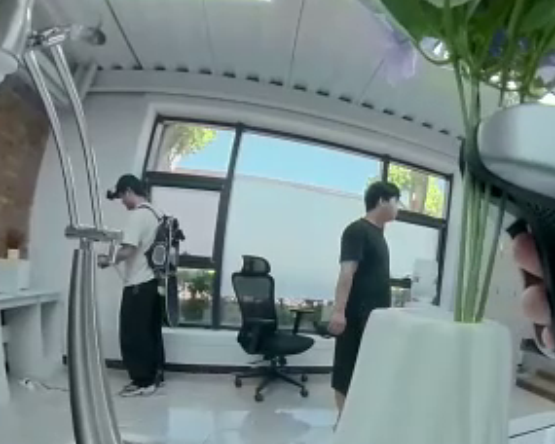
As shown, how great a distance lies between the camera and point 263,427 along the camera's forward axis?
5.741 ft

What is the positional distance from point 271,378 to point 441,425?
8.984 feet

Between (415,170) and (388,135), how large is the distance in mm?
605

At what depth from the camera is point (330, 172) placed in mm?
3412

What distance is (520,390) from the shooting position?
1992 millimetres

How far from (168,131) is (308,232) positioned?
187.7cm

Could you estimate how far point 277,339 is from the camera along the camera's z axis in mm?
2409

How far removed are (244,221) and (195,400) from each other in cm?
180.0

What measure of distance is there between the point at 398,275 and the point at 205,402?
238.5 cm

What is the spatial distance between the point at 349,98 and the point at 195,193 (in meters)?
1.84

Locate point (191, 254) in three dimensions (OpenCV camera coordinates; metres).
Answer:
(-0.893, 0.307, 3.284)

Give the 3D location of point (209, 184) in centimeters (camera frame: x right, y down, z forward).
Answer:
(-71.1, -39.9, 338.0)

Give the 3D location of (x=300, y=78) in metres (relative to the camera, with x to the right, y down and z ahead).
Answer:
(0.149, -1.383, 2.951)

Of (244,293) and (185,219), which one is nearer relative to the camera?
(244,293)

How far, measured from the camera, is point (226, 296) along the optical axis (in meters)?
3.20

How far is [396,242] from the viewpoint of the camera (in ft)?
10.67

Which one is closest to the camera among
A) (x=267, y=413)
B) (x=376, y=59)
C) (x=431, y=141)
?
(x=267, y=413)

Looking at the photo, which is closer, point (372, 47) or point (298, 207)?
point (372, 47)

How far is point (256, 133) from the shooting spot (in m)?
3.46

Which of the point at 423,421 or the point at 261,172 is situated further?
the point at 261,172

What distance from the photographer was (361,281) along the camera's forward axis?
1423 mm

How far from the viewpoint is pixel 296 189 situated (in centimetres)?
338.0

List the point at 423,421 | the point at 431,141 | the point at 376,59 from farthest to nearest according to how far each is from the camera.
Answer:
the point at 431,141 → the point at 376,59 → the point at 423,421
